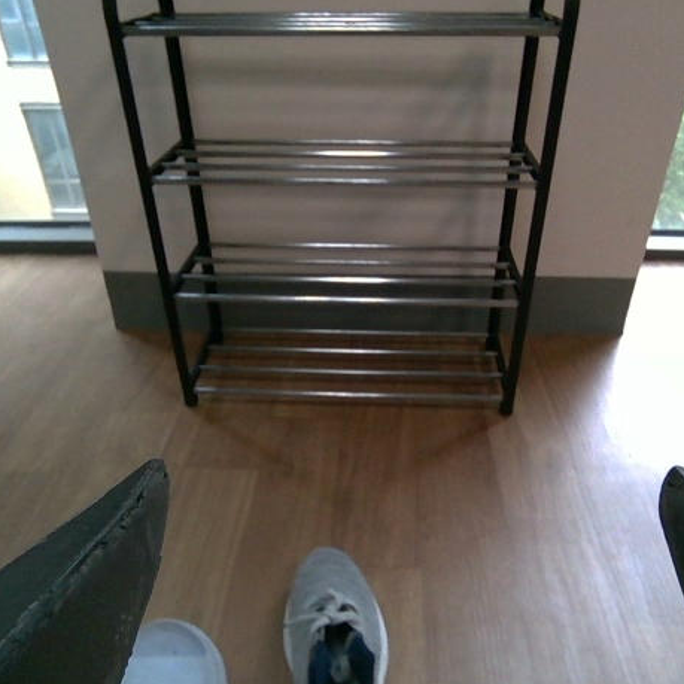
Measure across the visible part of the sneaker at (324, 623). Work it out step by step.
Actual size ≈ 9.6 cm
Edges: (285, 623), (383, 623)
Size in pixels = 383 − 285 = 98 px
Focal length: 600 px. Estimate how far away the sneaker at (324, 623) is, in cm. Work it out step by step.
Depth = focal length × actual size / size in pixels = 600 × 9.6 / 98 = 58.8 cm
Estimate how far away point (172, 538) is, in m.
0.712
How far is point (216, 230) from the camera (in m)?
1.049
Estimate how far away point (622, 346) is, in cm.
108.6
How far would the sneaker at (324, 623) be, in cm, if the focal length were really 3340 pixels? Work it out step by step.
Depth = focal length × actual size / size in pixels = 3340 × 9.6 / 98 = 327.2 cm
